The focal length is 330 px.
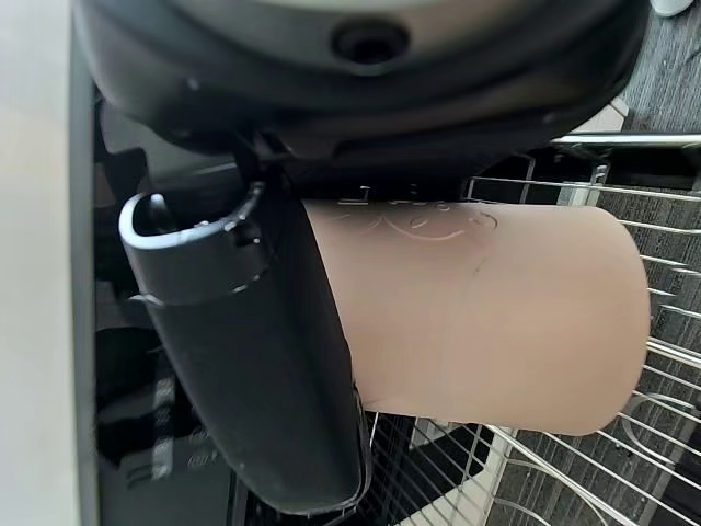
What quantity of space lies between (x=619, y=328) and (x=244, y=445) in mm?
96

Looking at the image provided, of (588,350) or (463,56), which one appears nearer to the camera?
(463,56)

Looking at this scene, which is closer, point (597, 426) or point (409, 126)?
point (409, 126)

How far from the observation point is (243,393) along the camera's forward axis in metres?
0.07

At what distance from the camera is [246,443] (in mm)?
75

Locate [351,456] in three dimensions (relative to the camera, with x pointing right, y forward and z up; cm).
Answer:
(0.0, 8.4, -4.6)

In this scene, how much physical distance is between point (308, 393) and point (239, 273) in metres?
0.03

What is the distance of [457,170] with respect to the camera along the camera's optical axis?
0.08m

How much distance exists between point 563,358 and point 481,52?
7.6 centimetres

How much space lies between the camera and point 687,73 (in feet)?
1.63

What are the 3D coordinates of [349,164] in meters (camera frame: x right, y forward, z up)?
(0.000, 0.063, 0.021)

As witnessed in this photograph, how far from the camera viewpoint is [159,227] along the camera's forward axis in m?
0.06

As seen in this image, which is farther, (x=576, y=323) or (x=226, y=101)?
(x=576, y=323)

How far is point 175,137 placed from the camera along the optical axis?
52 mm

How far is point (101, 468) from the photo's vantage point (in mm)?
204

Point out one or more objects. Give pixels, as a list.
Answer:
- cup (493, 319)

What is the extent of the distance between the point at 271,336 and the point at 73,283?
0.546 ft

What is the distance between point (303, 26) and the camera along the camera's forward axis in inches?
1.53
